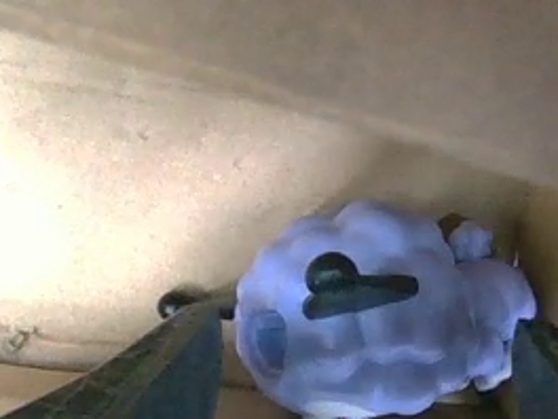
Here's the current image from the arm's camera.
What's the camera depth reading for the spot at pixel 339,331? 14.3 cm
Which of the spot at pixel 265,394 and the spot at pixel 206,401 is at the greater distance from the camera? the spot at pixel 265,394
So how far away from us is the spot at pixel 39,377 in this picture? 17.3 cm
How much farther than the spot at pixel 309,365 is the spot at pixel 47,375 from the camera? 3.2 cm
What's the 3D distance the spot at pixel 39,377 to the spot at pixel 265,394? 4.7 cm
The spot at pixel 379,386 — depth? 14.3 cm
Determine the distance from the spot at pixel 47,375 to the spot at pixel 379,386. 7.2 cm
